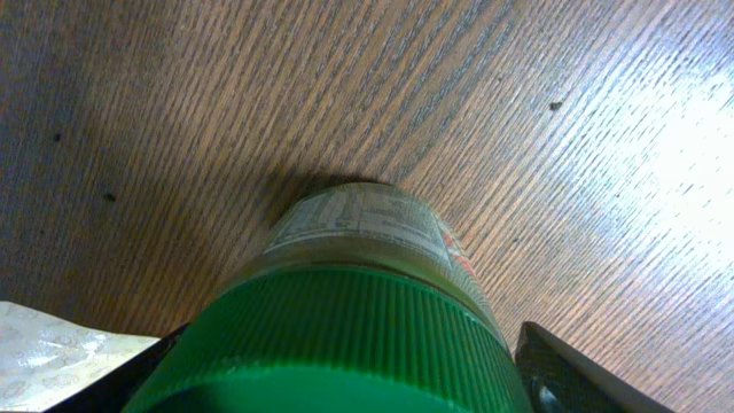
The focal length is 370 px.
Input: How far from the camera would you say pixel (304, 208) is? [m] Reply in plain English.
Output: Pixel (304, 208) has a depth from the camera of 0.107 m.
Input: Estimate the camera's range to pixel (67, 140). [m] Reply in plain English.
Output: From the viewpoint of this photo, pixel (67, 140) is 0.123 m away.
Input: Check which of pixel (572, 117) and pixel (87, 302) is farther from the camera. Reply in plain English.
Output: For pixel (572, 117) versus pixel (87, 302), the deeper object is pixel (87, 302).
